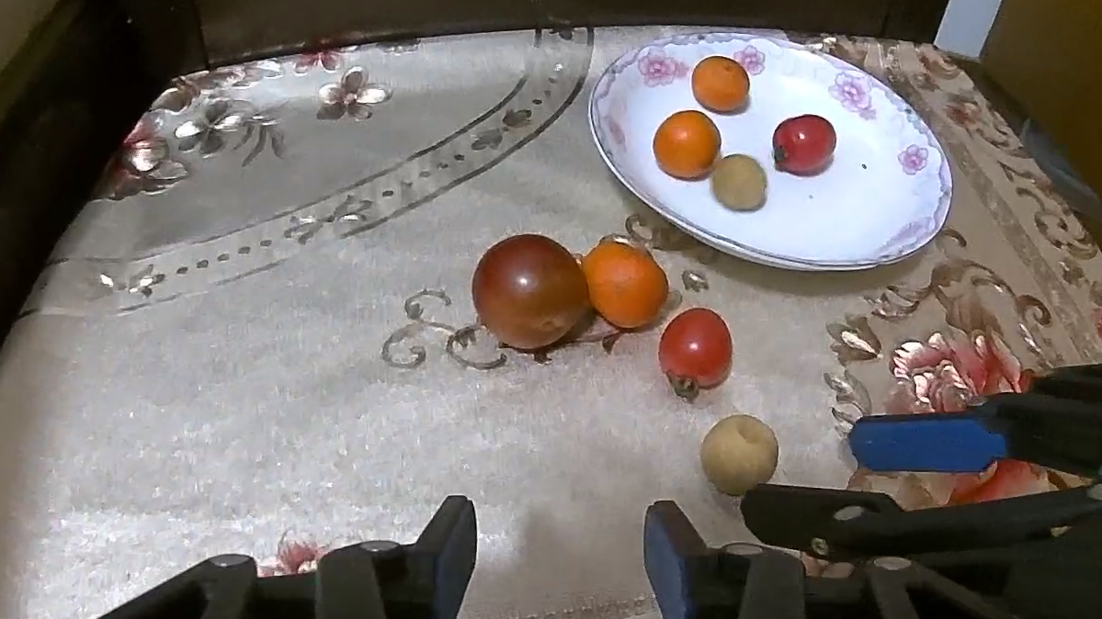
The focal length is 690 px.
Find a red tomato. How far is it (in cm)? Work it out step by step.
Location: (695, 345)
Opposite edges: (677, 315), (714, 388)
Size in the image = √((714 − 677)² + (388 − 315)²) = 82 px
Real size ≈ 3.0 cm
Distance from the camera = focal length × real size ÷ size in the image = 690 × 3.0 ÷ 82 = 25.2 cm
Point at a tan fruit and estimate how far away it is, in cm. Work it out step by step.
Location: (739, 454)
Opposite edges: (703, 473), (774, 433)
Size in the image = √((774 − 703)² + (473 − 433)²) = 81 px
Real size ≈ 2.8 cm
Distance from the camera = focal length × real size ÷ size in the image = 690 × 2.8 ÷ 81 = 23.9 cm
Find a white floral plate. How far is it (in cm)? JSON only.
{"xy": [904, 215], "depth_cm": 29.4}
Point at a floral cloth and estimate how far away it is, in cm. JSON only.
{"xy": [261, 399], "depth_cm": 24.2}
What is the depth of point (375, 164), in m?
0.322
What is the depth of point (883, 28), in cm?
39.9
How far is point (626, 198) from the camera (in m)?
0.317
